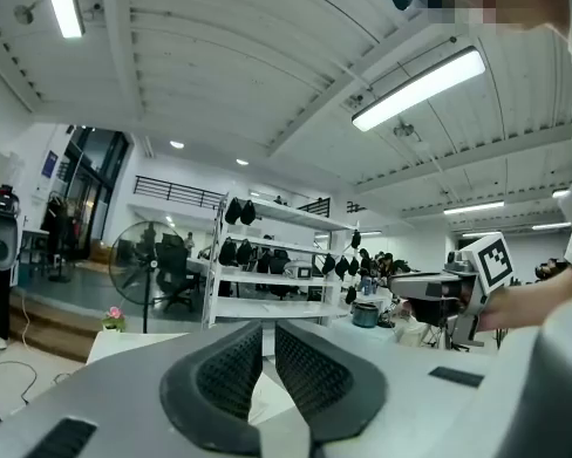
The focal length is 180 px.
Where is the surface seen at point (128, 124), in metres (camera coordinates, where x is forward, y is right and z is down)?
(1.572, -1.985, -1.381)

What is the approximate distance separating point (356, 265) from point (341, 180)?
1.730m

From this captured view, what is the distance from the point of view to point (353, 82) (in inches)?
46.96

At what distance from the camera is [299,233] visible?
219.10 inches

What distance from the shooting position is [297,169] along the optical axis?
2910 millimetres

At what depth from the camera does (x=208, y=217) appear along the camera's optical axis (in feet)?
19.422

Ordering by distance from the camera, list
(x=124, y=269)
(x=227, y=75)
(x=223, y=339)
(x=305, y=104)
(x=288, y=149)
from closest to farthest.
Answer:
1. (x=223, y=339)
2. (x=124, y=269)
3. (x=227, y=75)
4. (x=305, y=104)
5. (x=288, y=149)

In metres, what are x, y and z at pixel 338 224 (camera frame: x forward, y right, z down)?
(2.534, 0.754, -0.069)

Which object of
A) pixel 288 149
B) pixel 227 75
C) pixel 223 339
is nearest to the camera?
pixel 223 339

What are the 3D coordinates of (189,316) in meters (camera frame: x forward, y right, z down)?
(2.035, -1.294, 1.204)

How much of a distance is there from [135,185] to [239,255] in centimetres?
616.2

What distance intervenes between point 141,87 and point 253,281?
2.563m

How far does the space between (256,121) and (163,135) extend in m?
1.267

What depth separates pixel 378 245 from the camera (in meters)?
6.016

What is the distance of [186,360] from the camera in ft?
0.183

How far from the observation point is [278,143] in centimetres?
231.3

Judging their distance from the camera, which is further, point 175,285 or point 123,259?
point 175,285

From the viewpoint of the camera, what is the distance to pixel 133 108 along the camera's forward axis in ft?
4.530

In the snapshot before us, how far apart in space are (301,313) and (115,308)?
1.881 metres

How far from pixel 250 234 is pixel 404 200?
4.019 meters

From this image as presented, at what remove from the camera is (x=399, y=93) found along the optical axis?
100.8cm

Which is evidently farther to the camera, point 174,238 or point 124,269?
point 174,238

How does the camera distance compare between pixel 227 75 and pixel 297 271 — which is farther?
pixel 297 271
